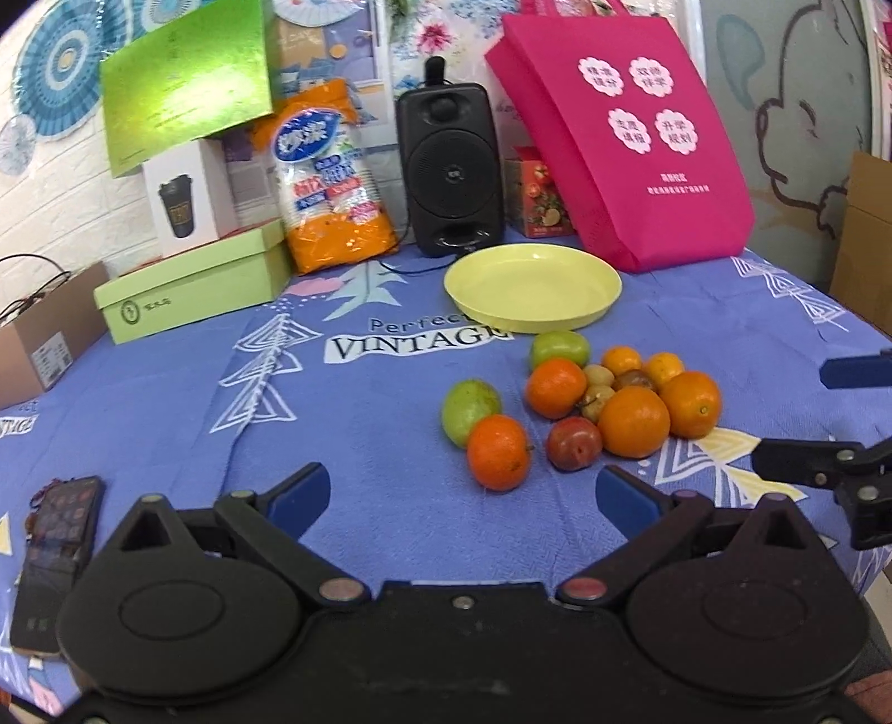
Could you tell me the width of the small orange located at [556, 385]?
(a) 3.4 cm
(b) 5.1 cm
a
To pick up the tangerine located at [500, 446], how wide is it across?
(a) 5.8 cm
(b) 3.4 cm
b
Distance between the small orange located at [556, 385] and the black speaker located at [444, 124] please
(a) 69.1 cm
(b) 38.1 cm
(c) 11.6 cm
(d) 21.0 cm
b
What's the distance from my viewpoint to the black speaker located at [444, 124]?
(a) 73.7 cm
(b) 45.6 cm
b
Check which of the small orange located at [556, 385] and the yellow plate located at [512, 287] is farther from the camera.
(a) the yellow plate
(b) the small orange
a
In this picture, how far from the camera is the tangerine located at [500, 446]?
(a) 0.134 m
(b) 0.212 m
b
